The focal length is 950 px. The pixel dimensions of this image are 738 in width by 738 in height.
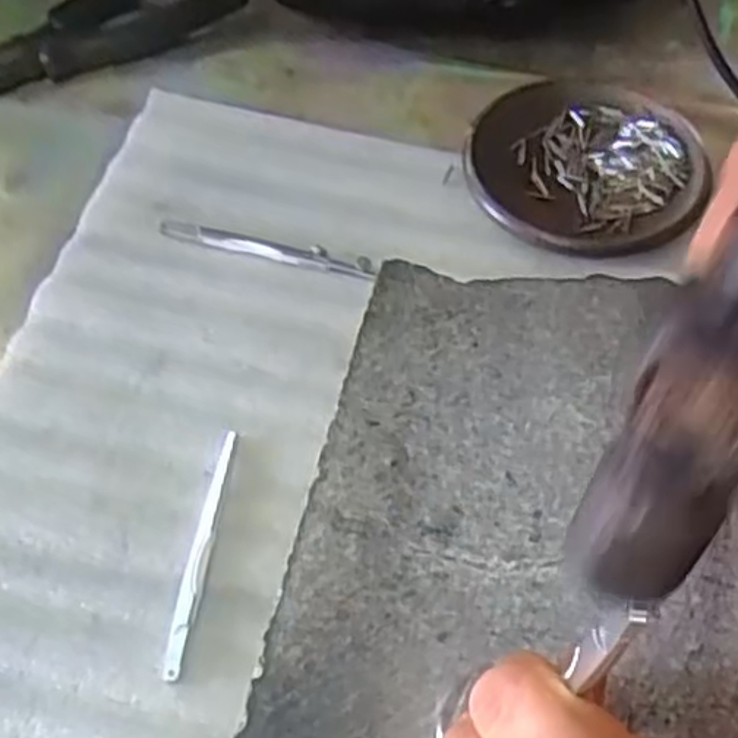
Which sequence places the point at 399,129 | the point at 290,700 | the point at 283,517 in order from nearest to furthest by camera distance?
the point at 290,700 < the point at 283,517 < the point at 399,129

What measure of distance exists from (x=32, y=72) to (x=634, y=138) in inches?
11.86

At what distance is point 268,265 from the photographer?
0.45 meters

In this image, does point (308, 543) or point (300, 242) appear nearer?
point (308, 543)

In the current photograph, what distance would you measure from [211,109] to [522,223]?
0.17 m

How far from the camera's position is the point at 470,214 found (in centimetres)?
45.5

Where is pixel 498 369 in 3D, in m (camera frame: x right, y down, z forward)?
(0.047, 0.001, 0.338)

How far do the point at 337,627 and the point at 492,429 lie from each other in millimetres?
88

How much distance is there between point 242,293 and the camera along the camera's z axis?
0.44 m

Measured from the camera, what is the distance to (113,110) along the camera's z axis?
0.52 m

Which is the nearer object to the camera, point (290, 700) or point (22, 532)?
point (290, 700)

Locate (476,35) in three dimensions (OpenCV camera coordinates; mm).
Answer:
(62, -184, 557)

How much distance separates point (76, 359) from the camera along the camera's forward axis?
1.368 ft

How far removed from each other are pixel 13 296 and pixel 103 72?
148 mm

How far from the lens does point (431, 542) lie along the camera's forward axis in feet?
0.98

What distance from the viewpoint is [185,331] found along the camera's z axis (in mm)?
426

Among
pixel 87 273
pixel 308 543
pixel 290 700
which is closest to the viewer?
pixel 290 700

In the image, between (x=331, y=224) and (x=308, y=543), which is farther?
(x=331, y=224)

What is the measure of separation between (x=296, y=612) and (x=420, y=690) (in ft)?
0.15

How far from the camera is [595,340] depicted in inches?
13.58

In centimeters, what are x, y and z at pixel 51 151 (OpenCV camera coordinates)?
(-15.1, -10.3, 50.1)

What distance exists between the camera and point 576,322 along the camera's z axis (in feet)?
1.15

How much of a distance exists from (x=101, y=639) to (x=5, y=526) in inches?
2.45
